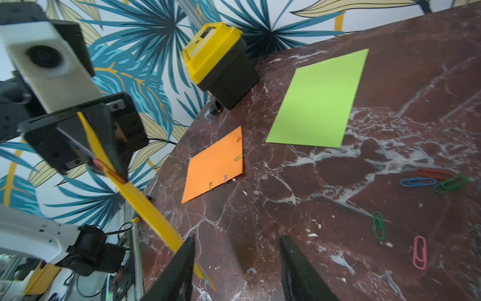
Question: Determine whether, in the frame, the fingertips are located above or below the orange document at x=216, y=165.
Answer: Below

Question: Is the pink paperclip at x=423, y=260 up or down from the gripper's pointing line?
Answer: down

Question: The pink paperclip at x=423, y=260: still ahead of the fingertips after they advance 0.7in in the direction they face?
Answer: Yep

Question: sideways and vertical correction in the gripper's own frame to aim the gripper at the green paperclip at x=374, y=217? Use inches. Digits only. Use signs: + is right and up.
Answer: (6.3, -2.6)

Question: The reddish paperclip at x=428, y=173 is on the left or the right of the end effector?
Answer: right

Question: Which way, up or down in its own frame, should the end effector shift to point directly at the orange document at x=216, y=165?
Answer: down

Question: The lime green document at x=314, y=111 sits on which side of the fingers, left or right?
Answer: right

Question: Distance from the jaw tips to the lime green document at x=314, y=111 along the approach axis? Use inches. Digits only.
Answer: 10.5

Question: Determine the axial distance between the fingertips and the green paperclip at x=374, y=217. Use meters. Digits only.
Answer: 0.081

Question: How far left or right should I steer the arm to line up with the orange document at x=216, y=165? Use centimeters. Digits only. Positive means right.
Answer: -5.6

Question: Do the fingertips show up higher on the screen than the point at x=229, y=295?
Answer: Yep

